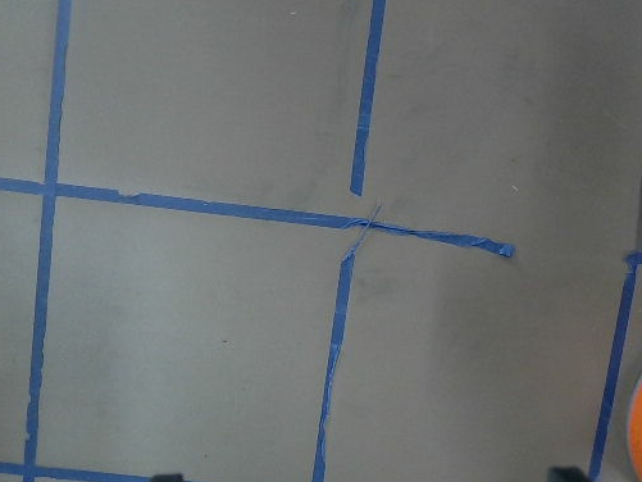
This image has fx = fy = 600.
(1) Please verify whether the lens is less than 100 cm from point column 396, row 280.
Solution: Yes
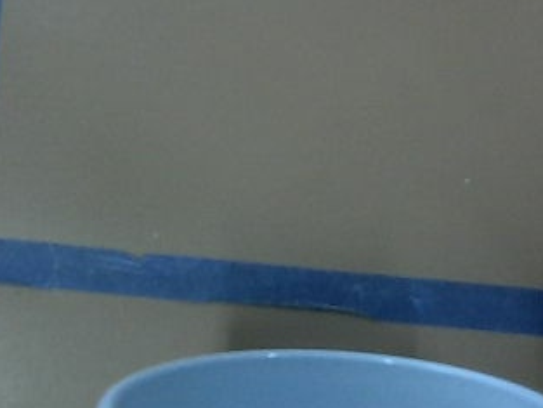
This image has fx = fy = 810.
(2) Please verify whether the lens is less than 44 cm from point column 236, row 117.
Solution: Yes
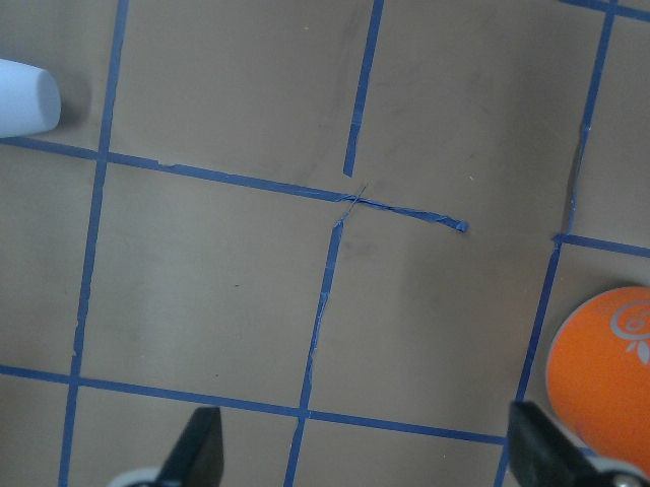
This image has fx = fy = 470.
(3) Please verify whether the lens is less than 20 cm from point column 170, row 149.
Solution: No
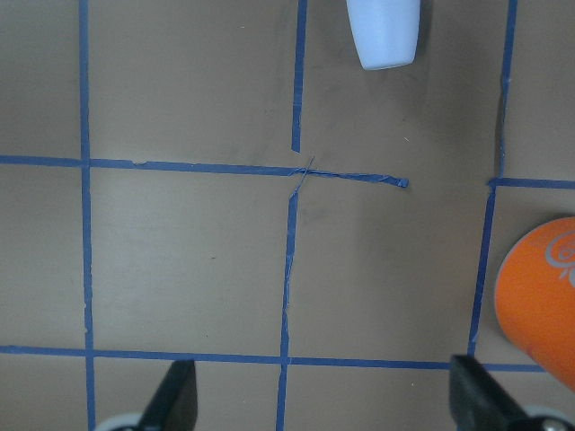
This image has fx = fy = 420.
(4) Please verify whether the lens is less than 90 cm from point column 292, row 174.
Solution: Yes
